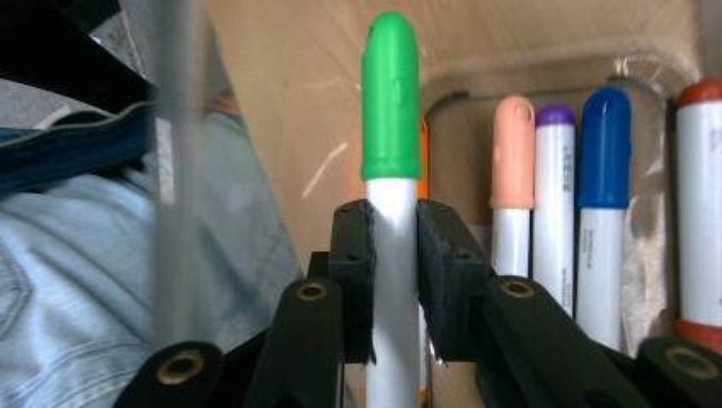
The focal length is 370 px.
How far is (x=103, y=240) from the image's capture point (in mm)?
233

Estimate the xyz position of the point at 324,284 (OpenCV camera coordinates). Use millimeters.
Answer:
(-7, 16, 72)

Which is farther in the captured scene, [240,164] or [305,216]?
[240,164]

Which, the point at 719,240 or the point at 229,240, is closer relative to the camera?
the point at 719,240

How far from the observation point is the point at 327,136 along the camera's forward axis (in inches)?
7.77

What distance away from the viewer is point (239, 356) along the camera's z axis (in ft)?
0.206

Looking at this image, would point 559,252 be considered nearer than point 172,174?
Yes

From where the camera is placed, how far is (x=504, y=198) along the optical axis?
150 mm

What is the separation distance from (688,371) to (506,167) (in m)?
0.105

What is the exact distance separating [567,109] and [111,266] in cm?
25.7

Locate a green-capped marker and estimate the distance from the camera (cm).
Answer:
(390,170), 9.7 cm

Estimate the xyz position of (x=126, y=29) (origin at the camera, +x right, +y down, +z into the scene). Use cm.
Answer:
(-69.5, -51.9, 109.2)

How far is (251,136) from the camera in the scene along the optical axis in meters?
0.213

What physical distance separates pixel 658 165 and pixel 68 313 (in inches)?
11.31

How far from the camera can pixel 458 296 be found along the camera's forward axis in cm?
7.4

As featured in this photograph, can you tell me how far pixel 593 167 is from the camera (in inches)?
5.59

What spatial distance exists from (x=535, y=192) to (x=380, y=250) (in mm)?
86

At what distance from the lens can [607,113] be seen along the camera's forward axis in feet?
0.462
